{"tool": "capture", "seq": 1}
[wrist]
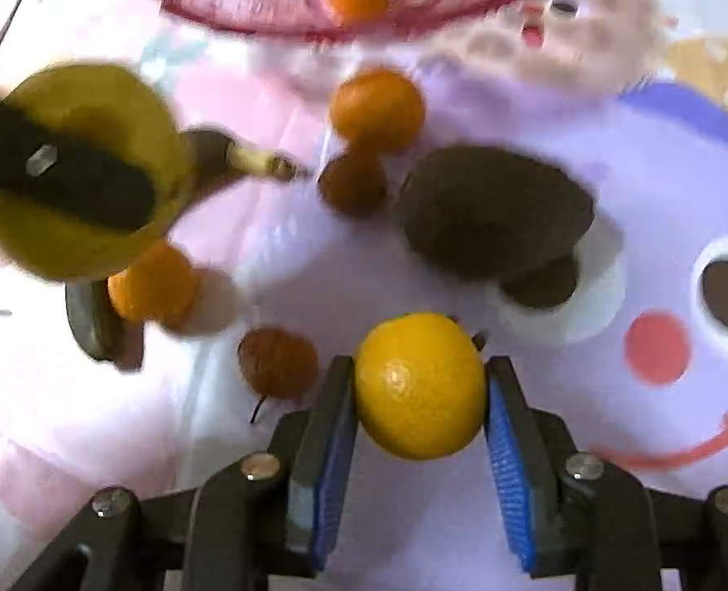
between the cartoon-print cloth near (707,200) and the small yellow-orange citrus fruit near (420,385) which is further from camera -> The cartoon-print cloth
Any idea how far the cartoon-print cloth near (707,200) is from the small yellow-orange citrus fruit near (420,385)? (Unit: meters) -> 0.203m
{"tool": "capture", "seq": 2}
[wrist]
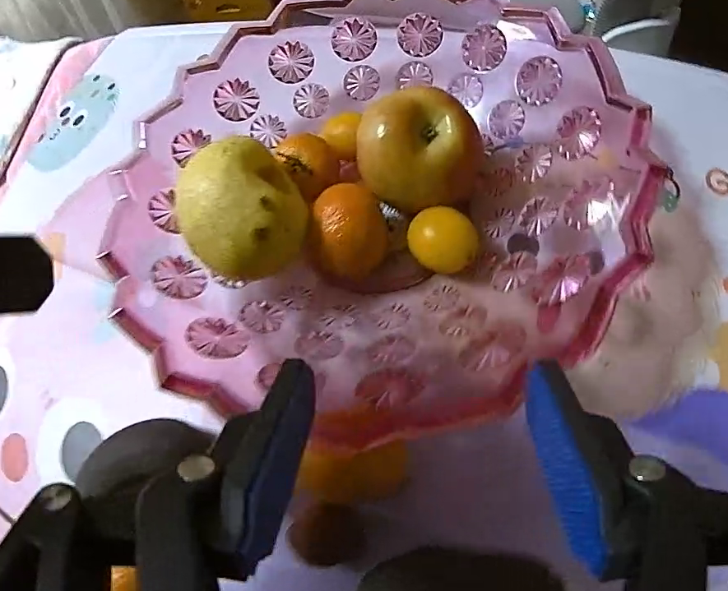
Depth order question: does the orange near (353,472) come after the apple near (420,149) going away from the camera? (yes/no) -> No
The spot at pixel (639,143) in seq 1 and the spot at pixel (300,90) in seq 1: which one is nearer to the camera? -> The spot at pixel (639,143) in seq 1
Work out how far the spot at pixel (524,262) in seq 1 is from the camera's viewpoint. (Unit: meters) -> 0.180m
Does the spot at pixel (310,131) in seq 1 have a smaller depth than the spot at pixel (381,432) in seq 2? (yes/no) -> No
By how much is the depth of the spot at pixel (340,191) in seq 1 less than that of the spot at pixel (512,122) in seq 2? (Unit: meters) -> 0.049m
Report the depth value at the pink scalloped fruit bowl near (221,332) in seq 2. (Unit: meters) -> 0.225m
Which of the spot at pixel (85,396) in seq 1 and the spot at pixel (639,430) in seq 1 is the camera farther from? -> The spot at pixel (85,396) in seq 1
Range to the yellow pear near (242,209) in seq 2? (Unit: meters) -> 0.213m
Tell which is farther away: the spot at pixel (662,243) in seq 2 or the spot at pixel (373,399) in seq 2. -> The spot at pixel (662,243) in seq 2
